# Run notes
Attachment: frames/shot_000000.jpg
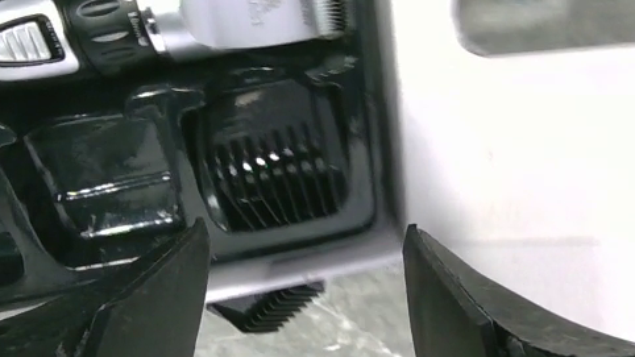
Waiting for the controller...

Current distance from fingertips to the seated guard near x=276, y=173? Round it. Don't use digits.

four centimetres

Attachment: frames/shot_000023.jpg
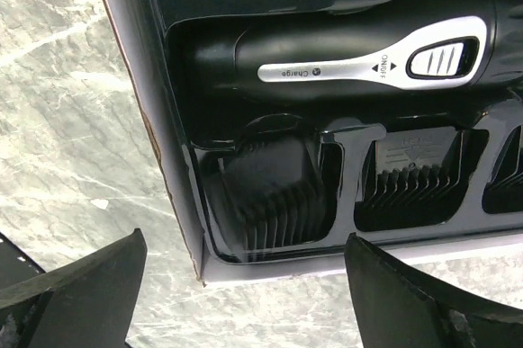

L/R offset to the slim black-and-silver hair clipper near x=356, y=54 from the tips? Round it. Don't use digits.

four centimetres right

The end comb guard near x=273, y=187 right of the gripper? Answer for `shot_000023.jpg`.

yes

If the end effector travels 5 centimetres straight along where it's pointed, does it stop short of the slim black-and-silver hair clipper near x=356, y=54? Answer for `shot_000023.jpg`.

no

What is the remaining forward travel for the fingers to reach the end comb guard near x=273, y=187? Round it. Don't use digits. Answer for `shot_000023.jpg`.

two centimetres

